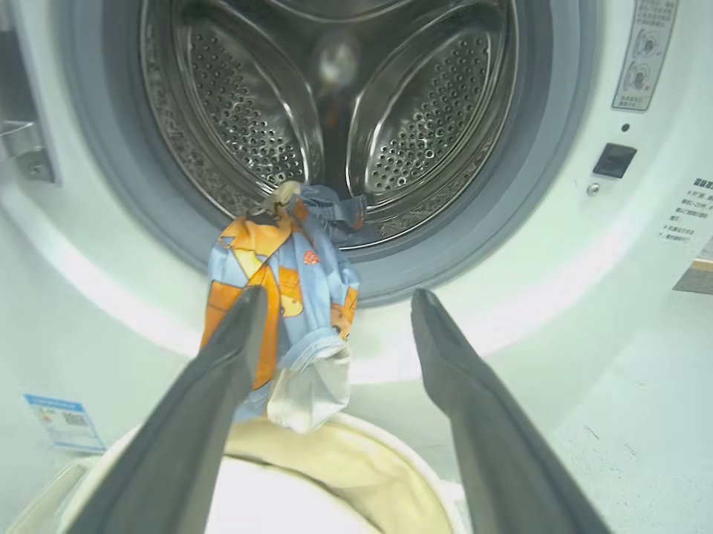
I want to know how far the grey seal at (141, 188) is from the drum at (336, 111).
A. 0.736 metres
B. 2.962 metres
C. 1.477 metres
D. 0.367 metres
D

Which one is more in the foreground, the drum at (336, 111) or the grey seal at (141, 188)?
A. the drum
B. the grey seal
B

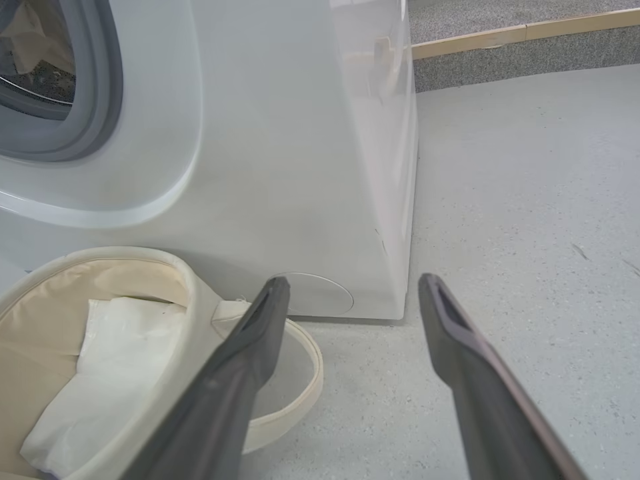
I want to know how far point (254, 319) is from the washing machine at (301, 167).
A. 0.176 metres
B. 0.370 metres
A

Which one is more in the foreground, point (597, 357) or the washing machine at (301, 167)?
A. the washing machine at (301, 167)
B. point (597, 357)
A

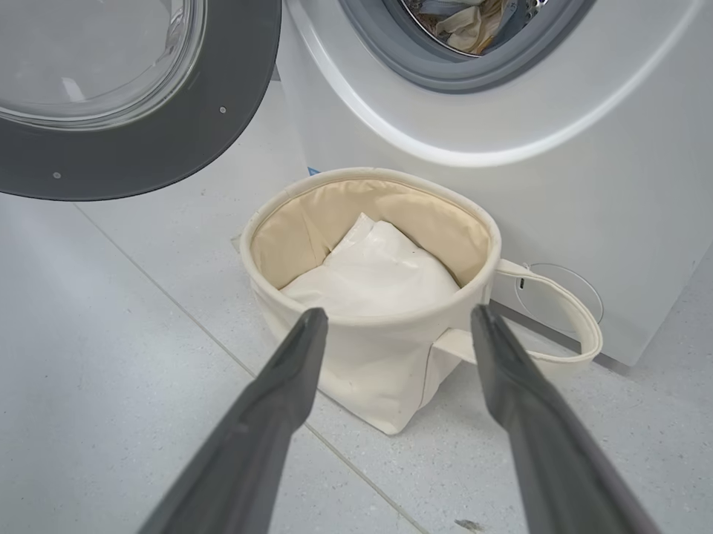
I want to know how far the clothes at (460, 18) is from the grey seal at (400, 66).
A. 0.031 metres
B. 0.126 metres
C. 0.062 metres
B

